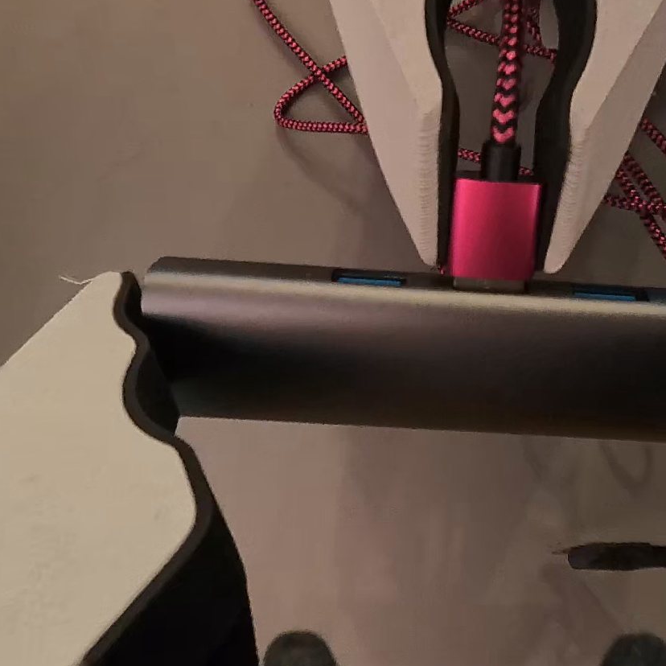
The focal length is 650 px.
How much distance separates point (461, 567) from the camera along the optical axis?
0.265 m

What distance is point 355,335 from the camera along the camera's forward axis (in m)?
0.109

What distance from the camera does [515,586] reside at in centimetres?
26.1

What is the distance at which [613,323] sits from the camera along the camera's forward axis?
0.327ft

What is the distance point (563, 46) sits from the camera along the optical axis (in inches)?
3.92

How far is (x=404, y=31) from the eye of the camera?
93mm

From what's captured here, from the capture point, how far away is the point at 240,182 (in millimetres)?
275

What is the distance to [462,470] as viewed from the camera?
26.3 centimetres

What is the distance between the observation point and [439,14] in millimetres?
95
